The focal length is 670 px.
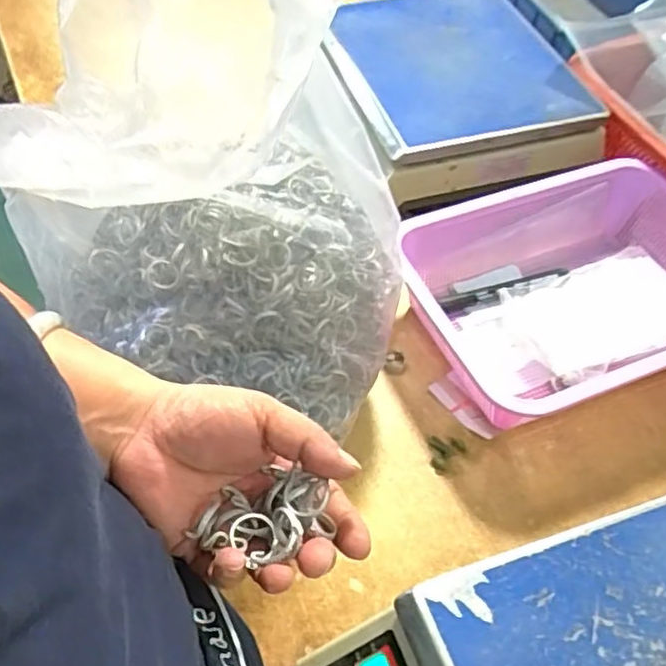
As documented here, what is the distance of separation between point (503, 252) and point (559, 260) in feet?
0.25

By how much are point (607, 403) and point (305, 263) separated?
1.009ft

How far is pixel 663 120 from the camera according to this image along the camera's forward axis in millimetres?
767

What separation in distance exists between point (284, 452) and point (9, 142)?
0.22 meters

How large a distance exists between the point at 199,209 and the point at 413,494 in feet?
0.91

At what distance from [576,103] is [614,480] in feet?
1.26

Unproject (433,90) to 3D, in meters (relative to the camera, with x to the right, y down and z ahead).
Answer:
(0.104, -0.252, 0.738)

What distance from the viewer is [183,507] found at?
11.78 inches

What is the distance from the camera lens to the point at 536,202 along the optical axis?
2.177ft

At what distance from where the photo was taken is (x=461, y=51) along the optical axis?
0.77 meters

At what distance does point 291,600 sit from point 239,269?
243mm

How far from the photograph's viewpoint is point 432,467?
55.2cm

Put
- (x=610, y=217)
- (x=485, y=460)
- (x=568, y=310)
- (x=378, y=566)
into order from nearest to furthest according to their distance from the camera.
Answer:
(x=378, y=566) → (x=485, y=460) → (x=568, y=310) → (x=610, y=217)

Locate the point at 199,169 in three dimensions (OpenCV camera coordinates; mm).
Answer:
(-69, -82, 349)

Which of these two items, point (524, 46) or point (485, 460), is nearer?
point (485, 460)

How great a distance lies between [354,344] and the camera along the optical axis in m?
0.51

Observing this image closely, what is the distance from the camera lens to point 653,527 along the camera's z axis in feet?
1.38

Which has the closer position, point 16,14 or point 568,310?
point 568,310

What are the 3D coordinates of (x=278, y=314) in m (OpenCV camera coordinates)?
(-0.039, -0.011, 0.474)

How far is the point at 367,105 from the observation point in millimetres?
686

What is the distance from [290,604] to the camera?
0.47 metres

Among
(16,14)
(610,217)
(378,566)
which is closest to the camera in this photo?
(378,566)

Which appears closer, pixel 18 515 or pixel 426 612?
pixel 18 515
